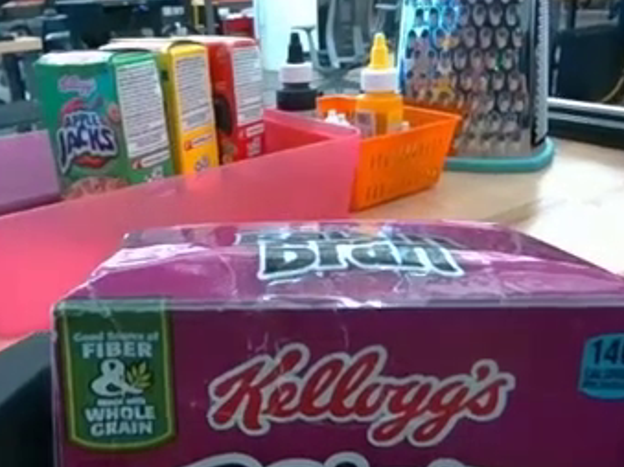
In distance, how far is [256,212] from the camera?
14.10 inches

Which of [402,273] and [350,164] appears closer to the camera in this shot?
[402,273]

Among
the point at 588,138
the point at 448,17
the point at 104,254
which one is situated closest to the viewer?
the point at 104,254

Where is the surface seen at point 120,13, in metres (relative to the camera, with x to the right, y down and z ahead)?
(-1.090, -1.250, 3.291)

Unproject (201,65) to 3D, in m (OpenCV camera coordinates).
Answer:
(-0.078, -0.118, 0.411)

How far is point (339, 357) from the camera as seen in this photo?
6.2cm

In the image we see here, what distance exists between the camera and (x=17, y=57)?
3.23 meters

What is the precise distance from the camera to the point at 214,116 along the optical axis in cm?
43.4

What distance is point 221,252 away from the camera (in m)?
0.09

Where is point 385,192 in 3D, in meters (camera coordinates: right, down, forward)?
(0.054, -0.031, 0.455)

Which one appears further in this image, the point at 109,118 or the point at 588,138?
the point at 588,138

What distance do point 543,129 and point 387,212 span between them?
0.618ft

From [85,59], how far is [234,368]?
34.8 centimetres

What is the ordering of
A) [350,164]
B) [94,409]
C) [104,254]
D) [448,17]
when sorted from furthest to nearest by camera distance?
[448,17]
[350,164]
[104,254]
[94,409]

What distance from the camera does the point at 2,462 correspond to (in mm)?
66

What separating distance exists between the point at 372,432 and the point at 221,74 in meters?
0.39

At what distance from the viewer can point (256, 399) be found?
6.2cm

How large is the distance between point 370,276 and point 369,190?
0.37m

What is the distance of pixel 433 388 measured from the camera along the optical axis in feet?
0.21

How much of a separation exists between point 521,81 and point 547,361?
1.607 ft

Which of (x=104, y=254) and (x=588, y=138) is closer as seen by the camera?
(x=104, y=254)

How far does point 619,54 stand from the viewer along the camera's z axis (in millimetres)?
3908
